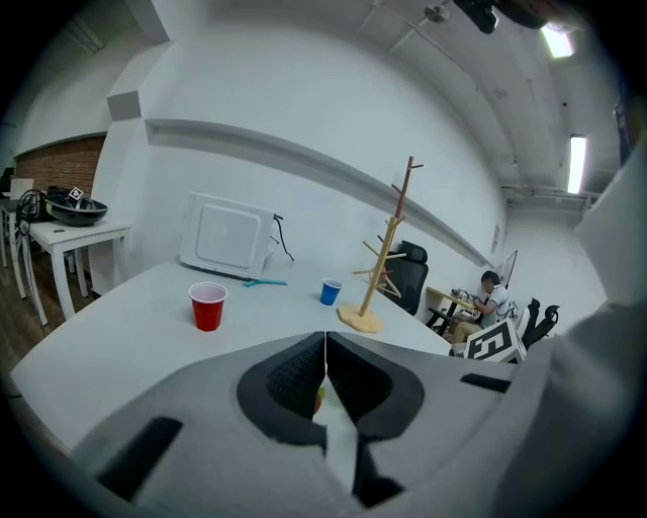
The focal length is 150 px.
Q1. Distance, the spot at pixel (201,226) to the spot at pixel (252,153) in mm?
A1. 792 millimetres

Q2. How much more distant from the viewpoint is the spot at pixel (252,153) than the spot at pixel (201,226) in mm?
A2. 476 millimetres

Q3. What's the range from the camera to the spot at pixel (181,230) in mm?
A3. 387 millimetres

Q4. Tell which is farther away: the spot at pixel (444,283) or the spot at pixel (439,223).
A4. the spot at pixel (444,283)

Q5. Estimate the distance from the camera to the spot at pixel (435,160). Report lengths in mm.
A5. 1180 millimetres

